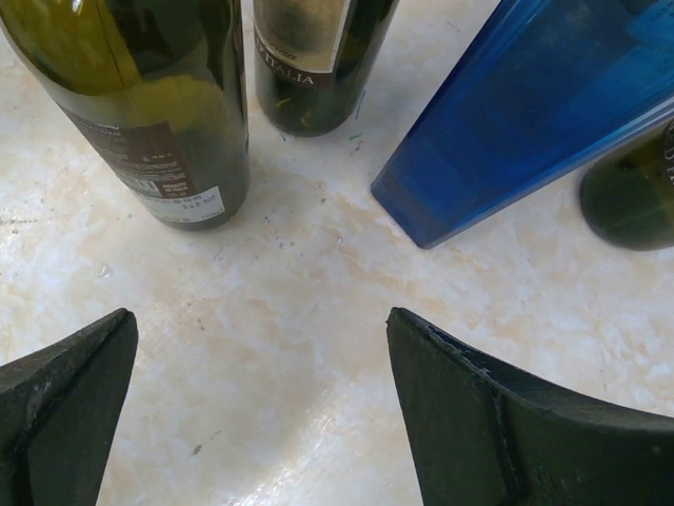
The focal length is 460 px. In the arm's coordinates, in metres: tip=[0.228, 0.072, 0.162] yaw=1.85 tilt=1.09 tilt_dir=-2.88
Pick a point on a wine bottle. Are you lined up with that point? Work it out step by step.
Wine bottle: pixel (650, 189)
Where the gripper would land if it went straight down: (255, 339)
Offset right in the image ≈ 0.228 m
Offset up in the image ≈ 0.085 m
Image right, in the arm's axes = (cos(yaw), sin(yaw)) = (cos(1.85), sin(1.85)) = (-0.276, 0.961)
Image up, in the arm's axes = (-sin(yaw), cos(yaw)) = (-0.961, -0.276)
Move = offset right × image right + offset up × image up = 0.228 × (-0.276, 0.961) + 0.085 × (-0.961, -0.276) = (-0.145, 0.196) m
Goal = tip + move = (0.228, 0.072) + (-0.145, 0.196) = (0.083, 0.268) m
Distance to move = √((-0.145)² + 0.196²) = 0.244 m
Lined up (within 0.02 m)? 0.244 ≥ 0.02, so no
